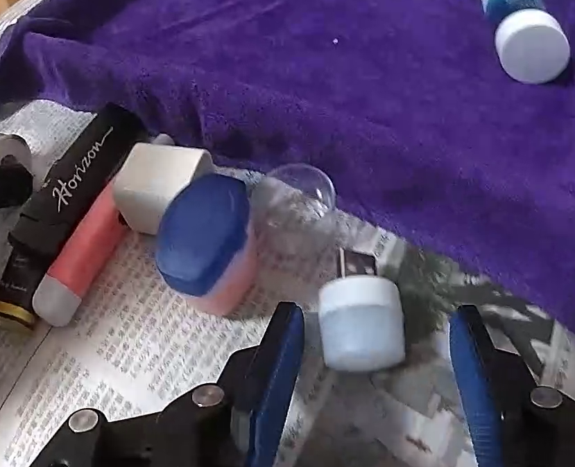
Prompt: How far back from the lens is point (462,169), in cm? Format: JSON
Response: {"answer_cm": 10.9}

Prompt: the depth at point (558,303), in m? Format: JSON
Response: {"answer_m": 0.112}

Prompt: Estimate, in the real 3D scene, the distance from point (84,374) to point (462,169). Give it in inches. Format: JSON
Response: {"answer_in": 5.4}

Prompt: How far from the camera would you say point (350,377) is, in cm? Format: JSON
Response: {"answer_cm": 11.9}

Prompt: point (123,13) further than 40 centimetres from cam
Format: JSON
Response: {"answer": false}

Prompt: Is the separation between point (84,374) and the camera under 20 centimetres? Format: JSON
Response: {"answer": true}

